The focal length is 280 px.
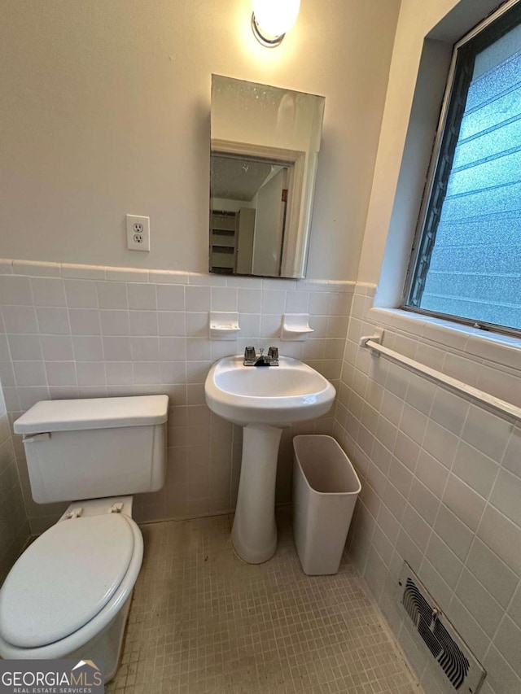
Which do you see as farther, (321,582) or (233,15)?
(321,582)

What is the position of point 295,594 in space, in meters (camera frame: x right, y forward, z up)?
(0.14, 1.12, -1.00)

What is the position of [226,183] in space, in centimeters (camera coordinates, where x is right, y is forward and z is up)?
(-12, 102, 60)

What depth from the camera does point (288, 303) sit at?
3.99 feet

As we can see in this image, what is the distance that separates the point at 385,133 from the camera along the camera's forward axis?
42.8 inches

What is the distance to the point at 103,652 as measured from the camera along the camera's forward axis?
83 centimetres

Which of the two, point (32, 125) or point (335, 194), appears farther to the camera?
point (335, 194)

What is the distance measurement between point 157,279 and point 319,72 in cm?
96

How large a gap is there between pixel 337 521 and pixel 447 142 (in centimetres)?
149

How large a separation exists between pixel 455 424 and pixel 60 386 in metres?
1.38

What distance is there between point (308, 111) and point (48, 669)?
1831 mm

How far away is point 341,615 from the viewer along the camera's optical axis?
1.06 metres

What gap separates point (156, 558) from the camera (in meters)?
1.22

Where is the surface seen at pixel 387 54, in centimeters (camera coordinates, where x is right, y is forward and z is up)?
(48, 105, 110)

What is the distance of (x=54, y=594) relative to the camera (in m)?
0.71

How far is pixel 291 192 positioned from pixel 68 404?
1.19 meters

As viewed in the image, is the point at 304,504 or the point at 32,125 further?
the point at 304,504

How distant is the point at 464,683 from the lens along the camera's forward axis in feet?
2.38

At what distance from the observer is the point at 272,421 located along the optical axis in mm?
870

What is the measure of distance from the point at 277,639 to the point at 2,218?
5.66 feet

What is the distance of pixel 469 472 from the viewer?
0.74 metres
